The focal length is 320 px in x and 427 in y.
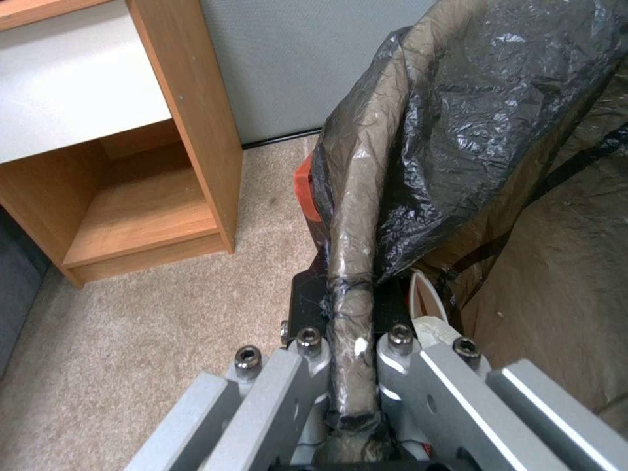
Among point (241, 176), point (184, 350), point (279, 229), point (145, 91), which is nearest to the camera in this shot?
point (145, 91)

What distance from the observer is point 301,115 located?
36.35 inches

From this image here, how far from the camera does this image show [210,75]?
2.435ft

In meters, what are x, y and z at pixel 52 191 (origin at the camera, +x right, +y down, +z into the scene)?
(-0.595, -0.080, 0.717)

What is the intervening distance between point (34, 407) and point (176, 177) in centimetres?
46.4

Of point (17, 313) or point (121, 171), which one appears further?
point (121, 171)

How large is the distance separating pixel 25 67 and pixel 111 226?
33.8 centimetres

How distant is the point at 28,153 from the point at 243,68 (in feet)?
1.553

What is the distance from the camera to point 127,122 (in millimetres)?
556

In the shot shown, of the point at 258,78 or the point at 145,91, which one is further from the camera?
the point at 258,78

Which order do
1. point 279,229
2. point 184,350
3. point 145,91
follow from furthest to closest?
point 279,229
point 184,350
point 145,91

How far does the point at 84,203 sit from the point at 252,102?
18.72 inches

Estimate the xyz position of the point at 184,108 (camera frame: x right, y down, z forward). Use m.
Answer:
(-0.235, -0.176, 0.577)

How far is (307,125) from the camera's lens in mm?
941

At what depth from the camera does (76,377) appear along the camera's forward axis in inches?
25.23

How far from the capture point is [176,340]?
2.143ft

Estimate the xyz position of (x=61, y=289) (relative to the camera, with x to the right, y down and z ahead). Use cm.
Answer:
(-61.8, 9.4, 77.4)

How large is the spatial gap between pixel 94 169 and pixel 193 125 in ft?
1.442

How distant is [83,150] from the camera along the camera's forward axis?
82.3 centimetres

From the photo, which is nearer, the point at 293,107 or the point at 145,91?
the point at 145,91

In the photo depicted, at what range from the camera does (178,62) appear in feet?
1.894

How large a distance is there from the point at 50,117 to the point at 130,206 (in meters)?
0.278

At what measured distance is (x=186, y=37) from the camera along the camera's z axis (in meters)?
0.629
